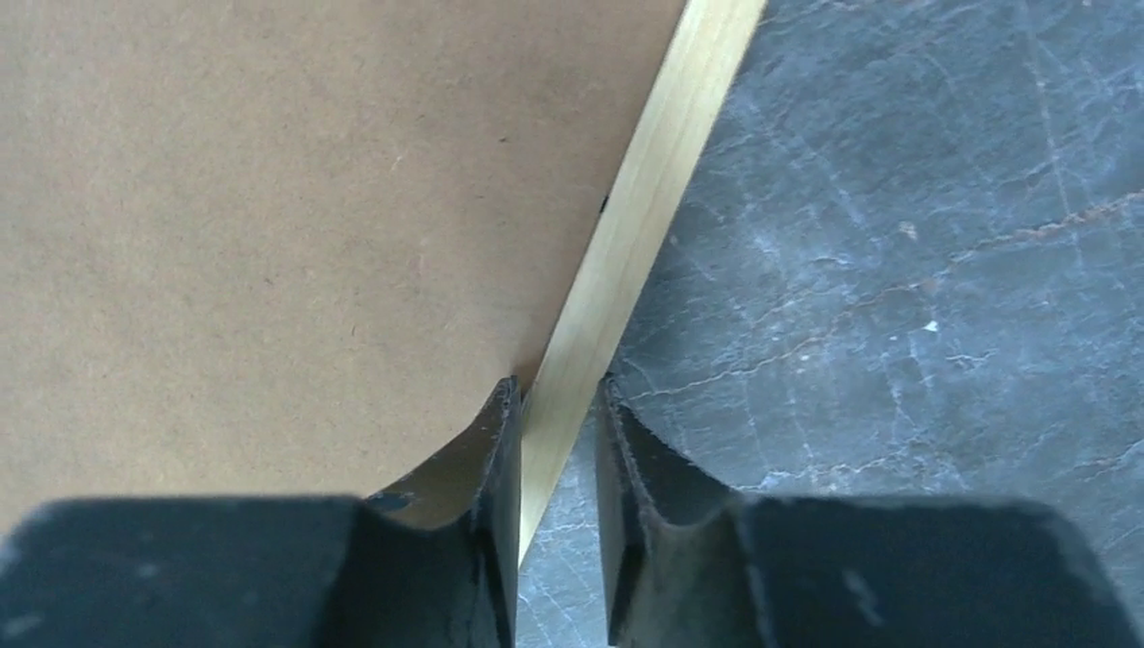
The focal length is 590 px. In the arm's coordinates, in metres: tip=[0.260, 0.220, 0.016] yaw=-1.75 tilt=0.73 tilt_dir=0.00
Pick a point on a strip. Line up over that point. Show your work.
Strip: at (625, 219)
Spot straight below the gripper: (562, 391)
Error right in the image ≈ 0.016 m
Error up in the image ≈ 0.044 m
Image right, in the arm's axes = (cos(yaw), sin(yaw)) = (cos(-1.75), sin(-1.75)) = (-0.178, -0.984)
Image up, in the arm's axes = (-sin(yaw), cos(yaw)) = (0.984, -0.178)
Move = error right · image right + error up · image up = 0.016 · (-0.178, -0.984) + 0.044 · (0.984, -0.178) = (0.040, -0.024) m
Goal = tip + move = (0.260, 0.220) + (0.040, -0.024) = (0.300, 0.196) m
Length of the move = √(0.040² + (-0.024)²) = 0.047 m
Already lined up (within 0.02 m)? 0.047 ≥ 0.02, so no
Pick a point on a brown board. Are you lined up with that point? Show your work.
Brown board: at (308, 181)
Spot straight below the gripper: (562, 391)
Error right in the image ≈ -0.067 m
Error up in the image ≈ 0.054 m
Image right, in the arm's axes = (cos(yaw), sin(yaw)) = (cos(-1.75), sin(-1.75)) = (-0.178, -0.984)
Image up, in the arm's axes = (-sin(yaw), cos(yaw)) = (0.984, -0.178)
Move = error right · image right + error up · image up = -0.067 · (-0.178, -0.984) + 0.054 · (0.984, -0.178) = (0.065, 0.056) m
Goal = tip + move = (0.260, 0.220) + (0.065, 0.056) = (0.325, 0.276) m
Length of the move = √(0.065² + 0.056²) = 0.086 m
Lined up (within 0.02 m)? 0.086 ≥ 0.02, so no
